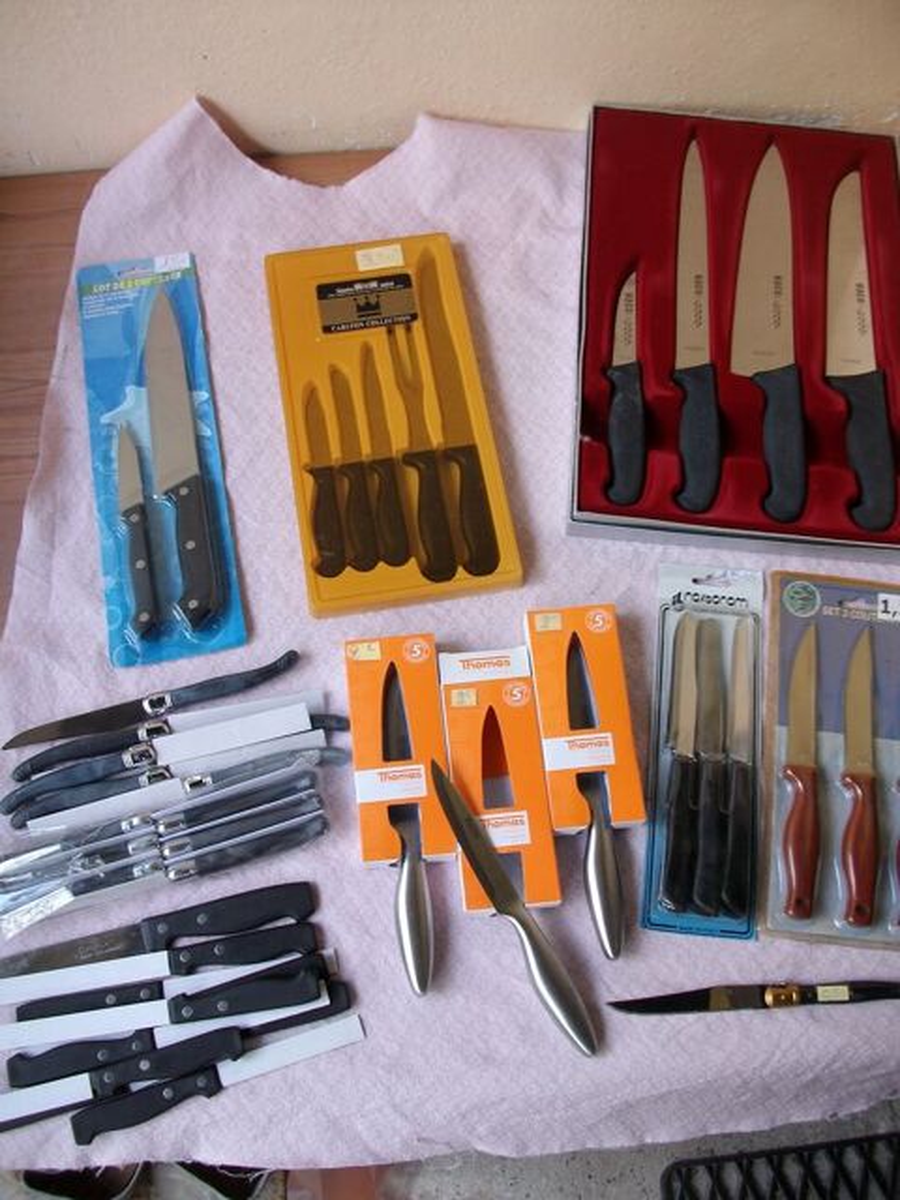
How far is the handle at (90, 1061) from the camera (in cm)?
71.4
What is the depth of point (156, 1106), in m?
0.704
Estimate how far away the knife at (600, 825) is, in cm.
78.8
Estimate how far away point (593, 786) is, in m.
0.778
